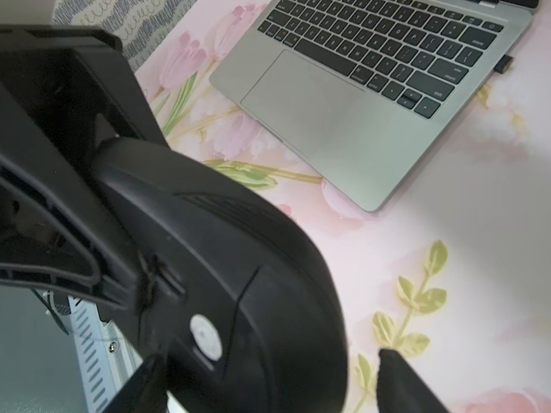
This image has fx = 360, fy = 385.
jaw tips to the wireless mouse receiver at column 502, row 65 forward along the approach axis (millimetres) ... 242
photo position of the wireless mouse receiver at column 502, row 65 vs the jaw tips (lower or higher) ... higher
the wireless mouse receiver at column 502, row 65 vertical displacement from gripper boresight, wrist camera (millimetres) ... up 27
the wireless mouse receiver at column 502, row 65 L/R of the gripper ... right
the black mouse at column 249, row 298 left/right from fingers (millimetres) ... left 4
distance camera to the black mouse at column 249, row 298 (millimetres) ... 72
